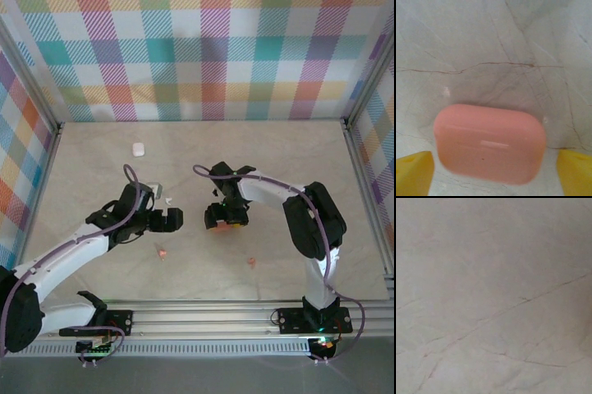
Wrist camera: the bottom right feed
Q: If I'm looking through this camera, how far away is pixel (421, 322)?
a) 70.6 cm b) 20.4 cm c) 38.0 cm
A: b
Q: Using depth, how far is pixel (463, 199) from pixel (396, 362)?
a) 11.2 cm b) 6.3 cm c) 19.7 cm
A: a
Q: What distance separates pixel (421, 322) from pixel (560, 202)?
a) 13.4 cm b) 28.8 cm
A: a
Q: Report the depth value at pixel (572, 317).
a) 13.6 cm b) 24.3 cm
A: b
Q: Need depth of pixel (560, 202) from the camera.
a) 37.4 cm b) 25.7 cm
A: b
